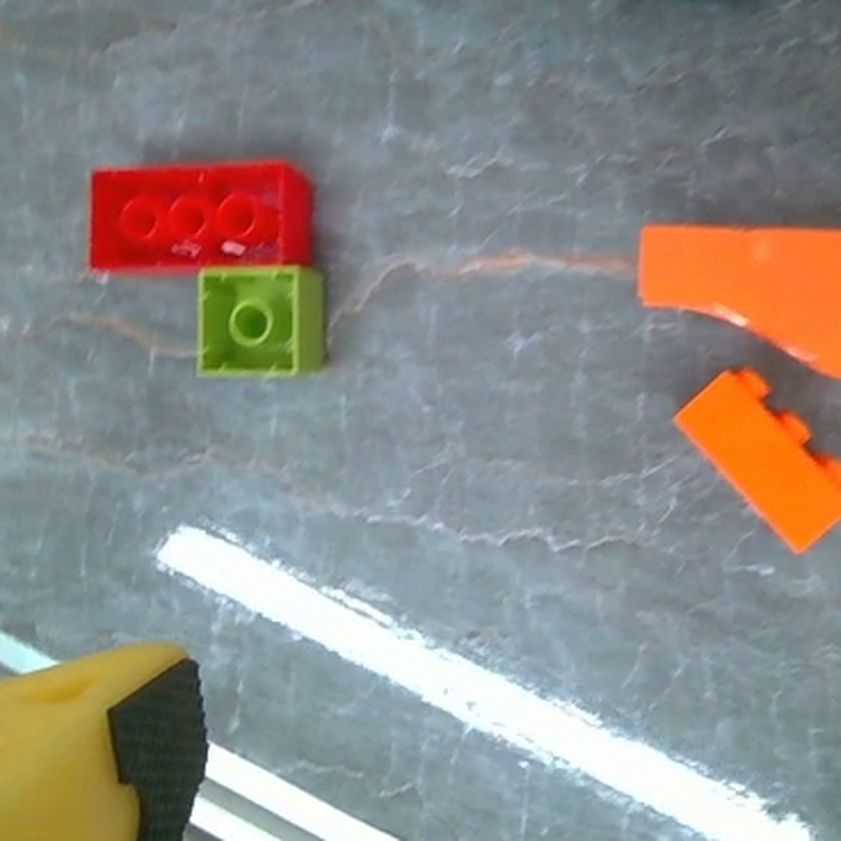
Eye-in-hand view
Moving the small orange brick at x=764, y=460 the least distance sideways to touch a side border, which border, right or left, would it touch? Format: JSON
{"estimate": "right"}
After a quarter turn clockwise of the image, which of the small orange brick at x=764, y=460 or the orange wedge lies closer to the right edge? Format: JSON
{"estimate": "the orange wedge"}
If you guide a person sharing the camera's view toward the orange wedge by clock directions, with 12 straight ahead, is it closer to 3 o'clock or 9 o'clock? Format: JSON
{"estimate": "3 o'clock"}
